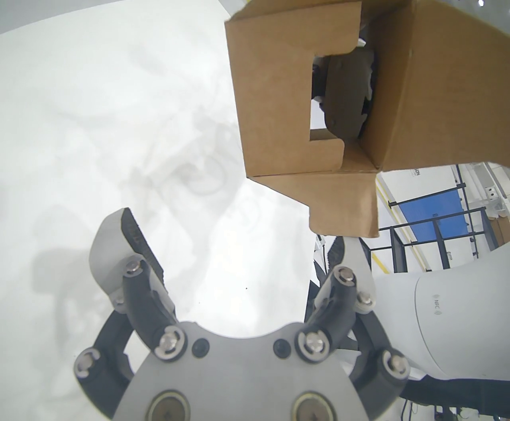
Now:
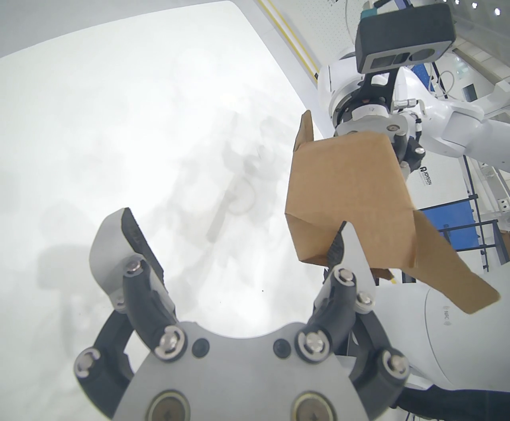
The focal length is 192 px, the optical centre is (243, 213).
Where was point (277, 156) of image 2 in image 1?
hidden
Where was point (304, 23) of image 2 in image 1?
hidden
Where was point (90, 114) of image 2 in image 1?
[49, 109]
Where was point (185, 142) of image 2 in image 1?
[157, 136]
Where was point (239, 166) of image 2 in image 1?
[218, 160]
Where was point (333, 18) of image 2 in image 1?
hidden
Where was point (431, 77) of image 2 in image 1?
hidden
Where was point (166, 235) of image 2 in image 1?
hidden
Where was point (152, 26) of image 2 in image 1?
[120, 16]
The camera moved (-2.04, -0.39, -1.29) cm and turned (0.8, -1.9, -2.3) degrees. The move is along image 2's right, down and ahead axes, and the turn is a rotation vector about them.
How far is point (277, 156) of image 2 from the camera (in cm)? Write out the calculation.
Same point in image 1: hidden, so can't triangulate
Depth ≈ 43.3 cm
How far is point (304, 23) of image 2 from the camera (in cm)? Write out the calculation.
Same point in image 1: hidden, so can't triangulate
Depth ≈ 214.7 cm
